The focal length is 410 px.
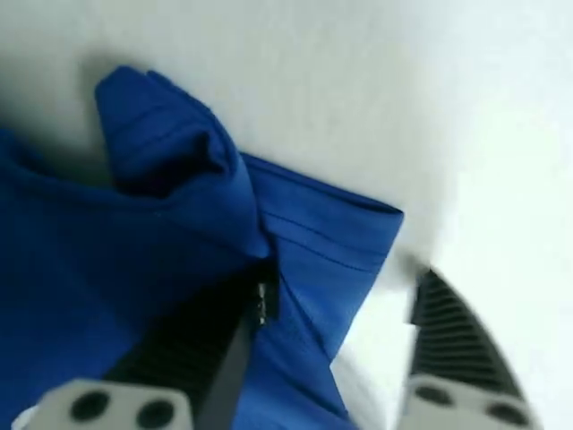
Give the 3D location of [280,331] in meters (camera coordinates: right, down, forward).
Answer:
(0.000, 0.040, 0.135)

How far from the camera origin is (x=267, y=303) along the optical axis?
0.416 ft

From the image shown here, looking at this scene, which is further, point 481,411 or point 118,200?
point 118,200

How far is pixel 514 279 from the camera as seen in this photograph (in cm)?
13.3

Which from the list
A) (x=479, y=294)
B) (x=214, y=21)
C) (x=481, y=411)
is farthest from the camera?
(x=479, y=294)

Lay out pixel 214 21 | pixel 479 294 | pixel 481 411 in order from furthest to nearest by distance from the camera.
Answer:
1. pixel 479 294
2. pixel 214 21
3. pixel 481 411

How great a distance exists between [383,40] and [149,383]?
97 millimetres

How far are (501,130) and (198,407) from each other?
0.103 metres

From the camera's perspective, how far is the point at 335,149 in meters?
0.117

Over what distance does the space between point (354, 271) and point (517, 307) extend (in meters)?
0.059

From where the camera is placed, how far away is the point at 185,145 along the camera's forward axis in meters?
0.113

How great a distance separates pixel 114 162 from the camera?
11.6cm

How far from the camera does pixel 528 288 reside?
134 mm

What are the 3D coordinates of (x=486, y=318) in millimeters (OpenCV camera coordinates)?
(70, 37, 139)

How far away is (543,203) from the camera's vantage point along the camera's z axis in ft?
0.397

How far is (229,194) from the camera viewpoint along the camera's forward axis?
0.115m

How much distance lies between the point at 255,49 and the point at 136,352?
0.079 m

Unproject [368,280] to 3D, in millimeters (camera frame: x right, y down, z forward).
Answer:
(27, 22, 128)

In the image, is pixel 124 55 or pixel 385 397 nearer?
pixel 124 55

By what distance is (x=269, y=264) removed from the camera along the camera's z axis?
129 mm

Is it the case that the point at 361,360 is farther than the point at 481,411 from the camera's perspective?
Yes

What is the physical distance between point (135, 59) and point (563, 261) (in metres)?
0.138
